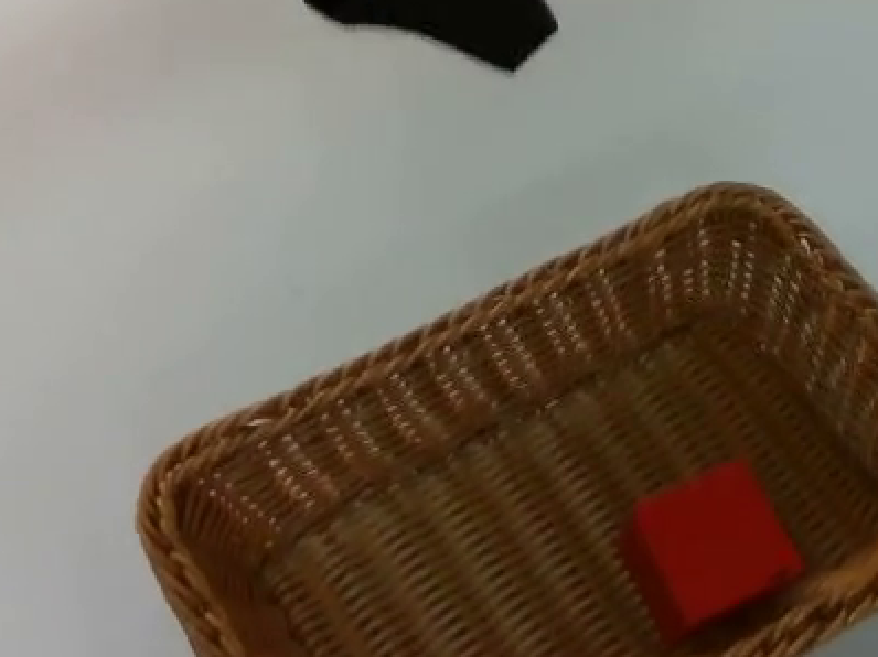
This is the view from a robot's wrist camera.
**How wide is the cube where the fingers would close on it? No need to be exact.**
6 centimetres

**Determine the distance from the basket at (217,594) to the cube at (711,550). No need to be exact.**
18 centimetres

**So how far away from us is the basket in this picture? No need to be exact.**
48 centimetres

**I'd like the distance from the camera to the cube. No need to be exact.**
50 centimetres

